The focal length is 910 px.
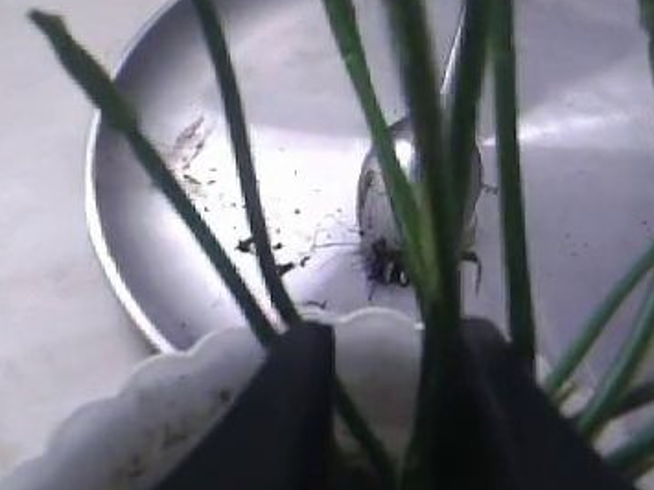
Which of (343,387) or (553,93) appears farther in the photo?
(553,93)

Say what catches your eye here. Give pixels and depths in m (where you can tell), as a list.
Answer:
- spoon [382,192]
- plate [599,109]: 0.312 m

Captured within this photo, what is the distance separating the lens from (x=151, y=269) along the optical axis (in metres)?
0.272

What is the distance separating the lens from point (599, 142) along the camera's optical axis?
301 mm

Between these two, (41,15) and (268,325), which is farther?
(41,15)

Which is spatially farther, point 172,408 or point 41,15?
point 41,15

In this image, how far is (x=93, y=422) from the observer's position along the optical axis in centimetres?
16.1

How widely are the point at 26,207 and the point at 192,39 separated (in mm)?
85

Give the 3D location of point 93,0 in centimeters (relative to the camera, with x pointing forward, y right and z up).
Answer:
(36.8, -9.5, 9.9)

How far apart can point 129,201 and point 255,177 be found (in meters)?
0.040

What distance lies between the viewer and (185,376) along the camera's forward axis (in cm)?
16.6

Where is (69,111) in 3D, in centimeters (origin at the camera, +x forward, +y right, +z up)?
(32.9, -9.2, 4.8)

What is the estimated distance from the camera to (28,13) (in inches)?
14.32

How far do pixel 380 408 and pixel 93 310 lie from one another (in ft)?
0.425

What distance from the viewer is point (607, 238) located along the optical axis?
276mm

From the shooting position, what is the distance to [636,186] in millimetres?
288

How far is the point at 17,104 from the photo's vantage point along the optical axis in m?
0.333

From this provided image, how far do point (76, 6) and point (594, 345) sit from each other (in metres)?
0.243
